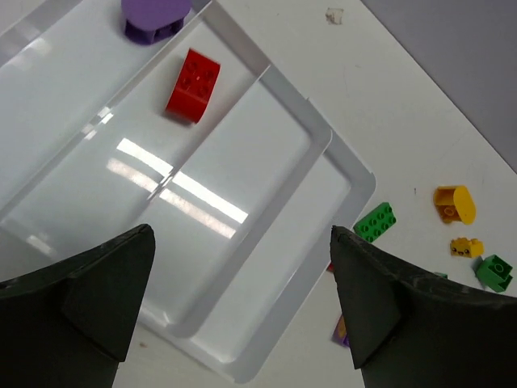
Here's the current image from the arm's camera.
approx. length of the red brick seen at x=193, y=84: 2 in.
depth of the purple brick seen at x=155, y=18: 11 in.
